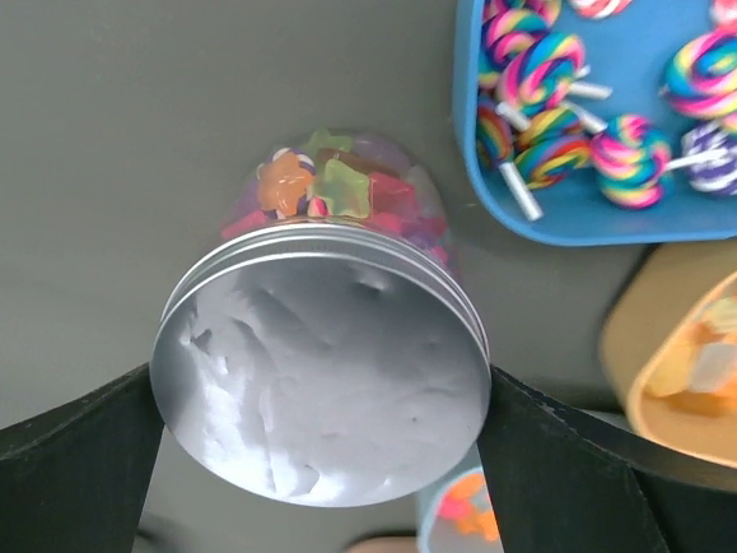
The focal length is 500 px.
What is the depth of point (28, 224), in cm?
21.5
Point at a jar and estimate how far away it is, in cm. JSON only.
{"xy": [320, 358], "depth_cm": 11.2}
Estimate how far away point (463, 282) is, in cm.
21.5
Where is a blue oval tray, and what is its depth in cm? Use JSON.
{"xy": [630, 45], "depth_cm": 15.8}
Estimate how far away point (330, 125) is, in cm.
18.3
